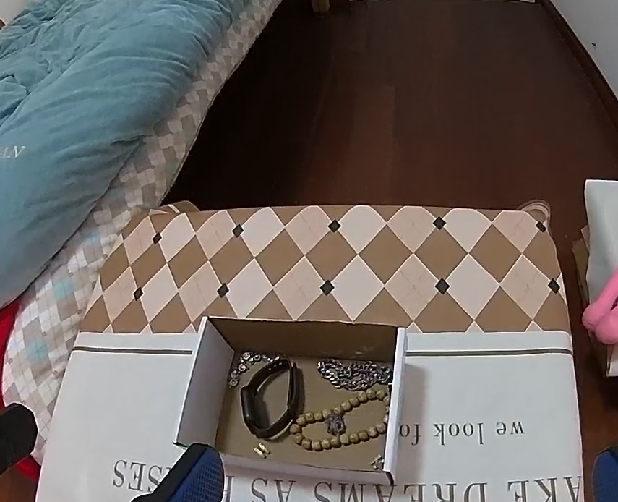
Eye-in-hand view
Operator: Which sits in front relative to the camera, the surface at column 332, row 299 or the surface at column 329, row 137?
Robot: the surface at column 332, row 299
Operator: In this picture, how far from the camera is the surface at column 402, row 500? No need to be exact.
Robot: approx. 0.3 m
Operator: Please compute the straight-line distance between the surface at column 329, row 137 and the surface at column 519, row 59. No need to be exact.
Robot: approx. 0.8 m
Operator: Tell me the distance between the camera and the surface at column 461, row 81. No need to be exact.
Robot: approx. 1.4 m
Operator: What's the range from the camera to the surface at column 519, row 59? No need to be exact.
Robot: approx. 1.5 m
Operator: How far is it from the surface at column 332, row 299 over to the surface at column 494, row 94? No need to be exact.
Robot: approx. 1.2 m
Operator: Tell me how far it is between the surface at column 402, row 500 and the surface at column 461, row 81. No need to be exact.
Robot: approx. 1.5 m
